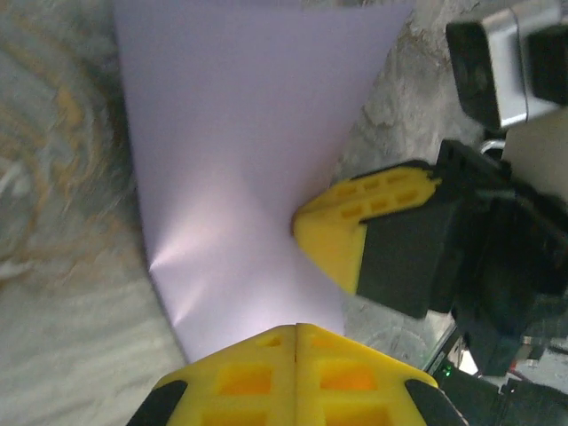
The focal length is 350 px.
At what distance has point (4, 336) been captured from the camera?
0.090 m

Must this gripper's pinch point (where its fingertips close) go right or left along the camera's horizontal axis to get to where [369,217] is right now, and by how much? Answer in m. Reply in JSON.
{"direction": "right", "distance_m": 0.031}

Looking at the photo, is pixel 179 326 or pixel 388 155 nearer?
pixel 179 326

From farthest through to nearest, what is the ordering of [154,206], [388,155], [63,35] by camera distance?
[388,155], [154,206], [63,35]

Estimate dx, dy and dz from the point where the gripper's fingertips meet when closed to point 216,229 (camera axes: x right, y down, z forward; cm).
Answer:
(-2.9, -2.9, 4.2)

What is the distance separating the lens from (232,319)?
150 millimetres

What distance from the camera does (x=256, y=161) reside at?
14.4 cm

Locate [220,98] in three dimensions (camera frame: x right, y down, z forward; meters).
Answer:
(-0.024, -0.041, 0.125)

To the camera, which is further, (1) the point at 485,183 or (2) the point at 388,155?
(2) the point at 388,155

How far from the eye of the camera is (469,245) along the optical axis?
141 mm

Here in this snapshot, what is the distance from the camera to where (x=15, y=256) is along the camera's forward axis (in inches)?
3.47

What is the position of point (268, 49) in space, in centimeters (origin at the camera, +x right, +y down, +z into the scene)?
(-0.8, -6.5, 13.7)

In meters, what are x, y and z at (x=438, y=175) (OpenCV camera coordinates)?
(0.065, -0.017, 0.151)

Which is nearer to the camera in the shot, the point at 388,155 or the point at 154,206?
the point at 154,206

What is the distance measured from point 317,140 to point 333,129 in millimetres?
14

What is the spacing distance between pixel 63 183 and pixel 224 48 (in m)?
0.069

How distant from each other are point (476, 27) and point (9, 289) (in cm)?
16.1

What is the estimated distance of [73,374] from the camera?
0.104 m

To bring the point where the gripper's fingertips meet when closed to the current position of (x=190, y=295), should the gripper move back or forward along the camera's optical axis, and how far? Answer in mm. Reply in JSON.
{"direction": "forward", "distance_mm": 39}

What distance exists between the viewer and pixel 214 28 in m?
0.118

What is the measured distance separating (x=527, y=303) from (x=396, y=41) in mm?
164

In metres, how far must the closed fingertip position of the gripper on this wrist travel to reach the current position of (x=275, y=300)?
0.078

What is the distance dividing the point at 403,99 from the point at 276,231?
0.443 ft

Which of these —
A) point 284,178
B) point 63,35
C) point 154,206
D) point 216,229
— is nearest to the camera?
point 63,35

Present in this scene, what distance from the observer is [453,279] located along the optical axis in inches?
5.77

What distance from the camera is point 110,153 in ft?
0.329

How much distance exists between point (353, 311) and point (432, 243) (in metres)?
0.113
